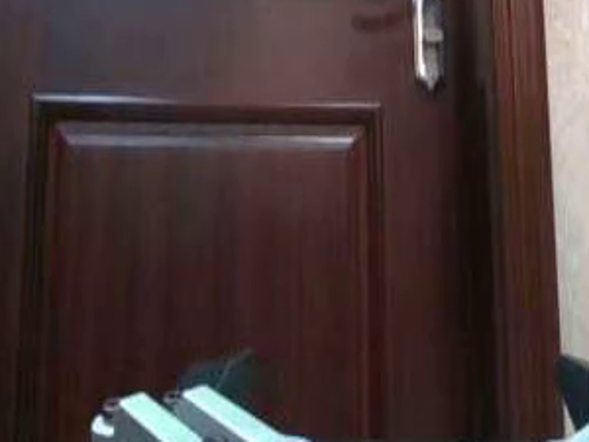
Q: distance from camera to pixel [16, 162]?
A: 87 cm.
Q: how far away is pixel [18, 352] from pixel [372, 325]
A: 45 cm.
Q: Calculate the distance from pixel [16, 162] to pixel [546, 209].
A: 68 cm.
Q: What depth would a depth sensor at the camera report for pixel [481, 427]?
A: 83 cm.
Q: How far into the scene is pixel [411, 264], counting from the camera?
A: 89 cm.
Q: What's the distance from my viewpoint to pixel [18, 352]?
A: 85 cm.
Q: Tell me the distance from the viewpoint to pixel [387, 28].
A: 91 cm.
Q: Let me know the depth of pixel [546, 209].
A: 78 cm.
